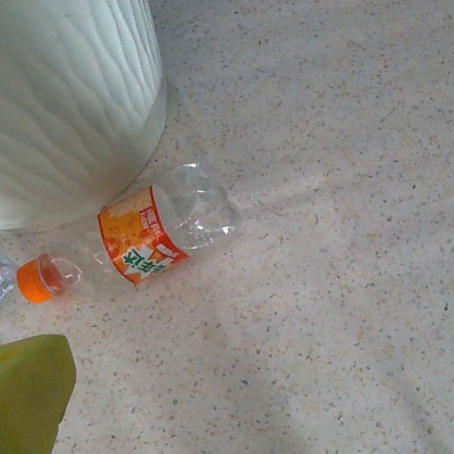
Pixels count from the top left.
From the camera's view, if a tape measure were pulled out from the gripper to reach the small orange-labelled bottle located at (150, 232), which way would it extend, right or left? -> left
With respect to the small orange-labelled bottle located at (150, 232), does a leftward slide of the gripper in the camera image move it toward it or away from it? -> toward it
